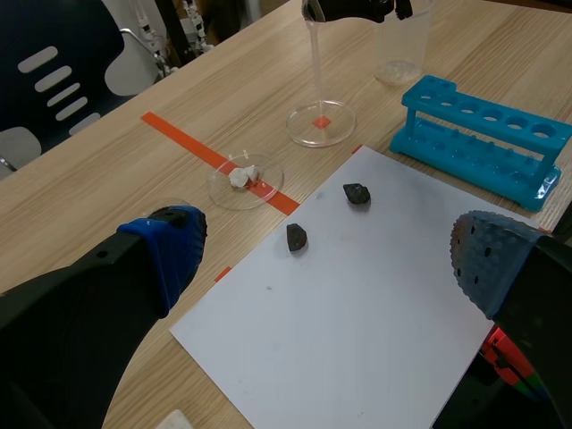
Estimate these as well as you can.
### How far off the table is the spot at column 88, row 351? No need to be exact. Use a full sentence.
Relative to the table, the height of the spot at column 88, row 351 is 227mm.

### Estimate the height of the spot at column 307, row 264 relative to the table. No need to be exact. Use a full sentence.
Relative to the table, the height of the spot at column 307, row 264 is 0mm.

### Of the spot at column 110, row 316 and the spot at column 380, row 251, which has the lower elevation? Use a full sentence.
Of the spot at column 110, row 316 and the spot at column 380, row 251, the spot at column 380, row 251 is lower.

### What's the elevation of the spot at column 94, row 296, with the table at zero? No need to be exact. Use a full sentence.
Measured up from the table, the spot at column 94, row 296 is at 233mm.

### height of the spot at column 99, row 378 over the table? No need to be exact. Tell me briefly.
The spot at column 99, row 378 is 219mm above the table.

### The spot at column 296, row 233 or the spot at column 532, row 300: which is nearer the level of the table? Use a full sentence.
Of the spot at column 296, row 233 and the spot at column 532, row 300, the spot at column 296, row 233 is lower.

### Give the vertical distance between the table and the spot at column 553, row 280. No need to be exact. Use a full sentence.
Relative to the table, the height of the spot at column 553, row 280 is 219mm.

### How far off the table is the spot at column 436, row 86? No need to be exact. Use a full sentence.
Measured up from the table, the spot at column 436, row 86 is at 72mm.

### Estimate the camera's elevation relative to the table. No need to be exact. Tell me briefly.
The lens's height over the table is 295mm.

